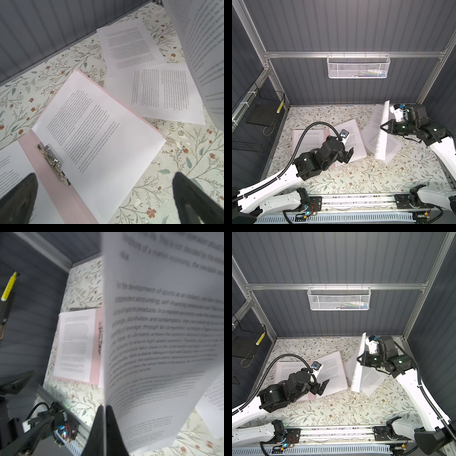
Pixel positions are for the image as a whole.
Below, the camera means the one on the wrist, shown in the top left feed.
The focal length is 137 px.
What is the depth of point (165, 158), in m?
0.333
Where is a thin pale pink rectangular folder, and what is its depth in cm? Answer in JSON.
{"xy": [36, 157], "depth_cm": 36.9}
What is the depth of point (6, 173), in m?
0.339
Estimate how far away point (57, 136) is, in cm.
38.3
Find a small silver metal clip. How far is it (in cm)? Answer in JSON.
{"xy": [52, 163], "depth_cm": 35.5}
